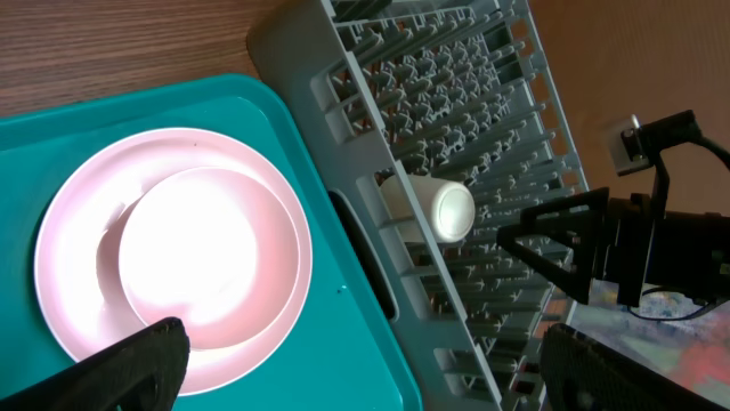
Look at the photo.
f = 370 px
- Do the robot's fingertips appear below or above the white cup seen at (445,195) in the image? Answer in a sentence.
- The robot's fingertips appear below the white cup seen at (445,195) in the image.
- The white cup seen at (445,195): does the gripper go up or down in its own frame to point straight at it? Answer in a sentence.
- For pointing at the white cup seen at (445,195), the required vertical shift in the gripper's frame is down.
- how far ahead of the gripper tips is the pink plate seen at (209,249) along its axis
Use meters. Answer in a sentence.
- In the pointing direction, the distance still to close between the jaws and the pink plate seen at (209,249) is 0.169 m.
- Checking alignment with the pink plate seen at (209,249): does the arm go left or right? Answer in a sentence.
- For alignment with the pink plate seen at (209,249), the direction of travel is left.
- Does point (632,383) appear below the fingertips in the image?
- Yes.
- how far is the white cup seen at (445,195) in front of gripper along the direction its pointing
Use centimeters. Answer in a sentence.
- To be level with the white cup seen at (445,195), the gripper must still advance 23.7 cm.
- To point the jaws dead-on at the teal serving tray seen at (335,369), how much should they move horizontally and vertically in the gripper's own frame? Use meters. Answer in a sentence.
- To line the gripper up with the teal serving tray seen at (335,369) in its own frame, it should move 0.028 m left and 0.219 m down.
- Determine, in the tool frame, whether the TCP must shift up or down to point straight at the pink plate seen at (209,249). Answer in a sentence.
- In the gripper's frame, pointing straight at the pink plate seen at (209,249) requires the gripper to move down.
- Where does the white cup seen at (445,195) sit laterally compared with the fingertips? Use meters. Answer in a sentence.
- With respect to the gripper tips, the lateral displacement of the white cup seen at (445,195) is 0.072 m right.
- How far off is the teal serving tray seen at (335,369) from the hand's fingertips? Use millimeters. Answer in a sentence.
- From the end effector fingertips to the teal serving tray seen at (335,369) it is 282 mm.
